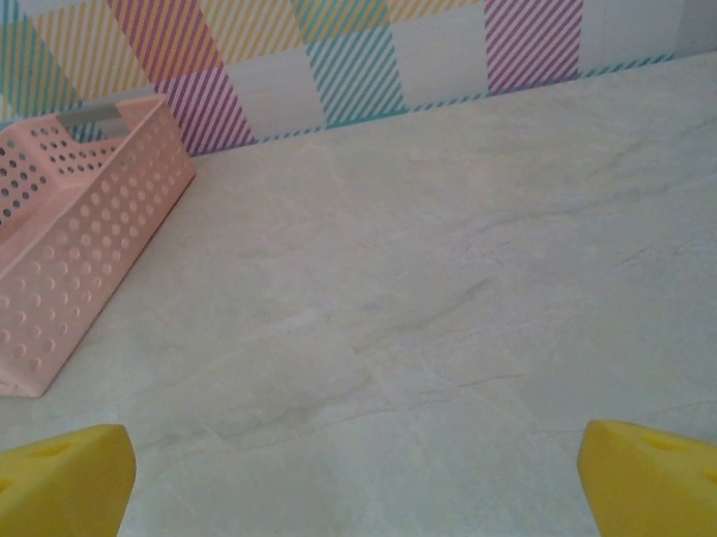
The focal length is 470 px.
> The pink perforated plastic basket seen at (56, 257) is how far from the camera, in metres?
approx. 0.315 m
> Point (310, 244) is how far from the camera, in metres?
approx. 0.362 m
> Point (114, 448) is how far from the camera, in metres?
approx. 0.088 m
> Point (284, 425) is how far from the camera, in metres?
approx. 0.257 m
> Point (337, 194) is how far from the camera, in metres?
approx. 0.400 m
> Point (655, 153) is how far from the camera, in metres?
approx. 0.346 m
